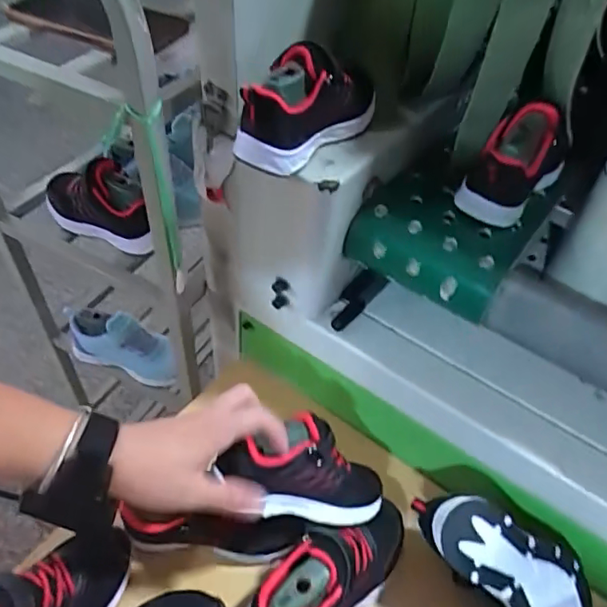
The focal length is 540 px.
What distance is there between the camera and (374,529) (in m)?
0.496

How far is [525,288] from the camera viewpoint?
0.449 metres

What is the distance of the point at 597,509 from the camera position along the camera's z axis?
467mm

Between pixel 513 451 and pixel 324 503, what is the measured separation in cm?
17.6

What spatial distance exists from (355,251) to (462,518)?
253 mm

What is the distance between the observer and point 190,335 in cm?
70.2

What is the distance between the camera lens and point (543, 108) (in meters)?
0.479

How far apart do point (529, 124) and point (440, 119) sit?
103 mm

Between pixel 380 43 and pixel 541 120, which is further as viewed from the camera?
pixel 380 43

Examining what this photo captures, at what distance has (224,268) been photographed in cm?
58.6

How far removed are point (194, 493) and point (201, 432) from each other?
0.151ft

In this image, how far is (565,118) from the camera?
1.557ft

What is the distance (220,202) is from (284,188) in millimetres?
91

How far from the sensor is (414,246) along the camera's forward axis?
1.560 feet

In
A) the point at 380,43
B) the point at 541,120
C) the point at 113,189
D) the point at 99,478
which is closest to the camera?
the point at 99,478

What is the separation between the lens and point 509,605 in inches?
17.98

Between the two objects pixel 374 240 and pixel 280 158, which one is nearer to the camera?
pixel 280 158

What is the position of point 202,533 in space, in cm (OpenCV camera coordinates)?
(-9.1, 20.8, 48.9)

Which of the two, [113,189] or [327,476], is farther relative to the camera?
[113,189]

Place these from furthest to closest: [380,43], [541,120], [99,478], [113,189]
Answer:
[113,189], [380,43], [541,120], [99,478]

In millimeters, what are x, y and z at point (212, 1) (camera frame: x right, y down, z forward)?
(-70, -234, 419)

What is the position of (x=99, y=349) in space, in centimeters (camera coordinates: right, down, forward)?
(-30.1, 6.8, 79.6)

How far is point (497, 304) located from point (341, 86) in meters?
0.219
